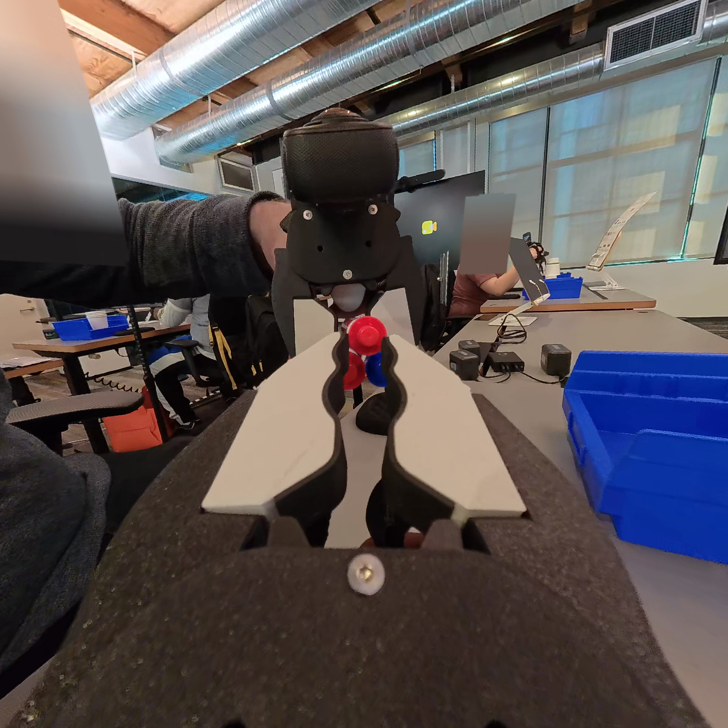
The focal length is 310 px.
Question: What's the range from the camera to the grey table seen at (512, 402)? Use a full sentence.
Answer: Relative to the camera, the grey table seen at (512, 402) sits at a depth of 49.6cm.

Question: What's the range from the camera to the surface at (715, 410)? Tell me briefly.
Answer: The surface at (715, 410) lies at roughly 33.5cm from the camera.

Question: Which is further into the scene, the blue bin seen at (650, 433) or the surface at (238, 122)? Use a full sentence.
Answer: Measured from the camera, the farther of the blue bin seen at (650, 433) and the surface at (238, 122) is the surface at (238, 122).

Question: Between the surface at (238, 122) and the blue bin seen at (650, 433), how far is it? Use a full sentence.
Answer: The 3D distance between the blue bin seen at (650, 433) and the surface at (238, 122) comes to 466.2cm.

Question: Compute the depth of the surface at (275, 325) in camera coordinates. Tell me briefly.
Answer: The surface at (275, 325) sits 155.2cm from the camera.

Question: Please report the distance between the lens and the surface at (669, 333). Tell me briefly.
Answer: The surface at (669, 333) sits 97.4cm from the camera.

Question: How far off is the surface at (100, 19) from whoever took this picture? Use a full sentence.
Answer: The distance from the camera to the surface at (100, 19) is 266.5cm.

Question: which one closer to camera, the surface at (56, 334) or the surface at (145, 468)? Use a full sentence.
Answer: The nearer to the camera, of the surface at (56, 334) and the surface at (145, 468), is the surface at (145, 468).

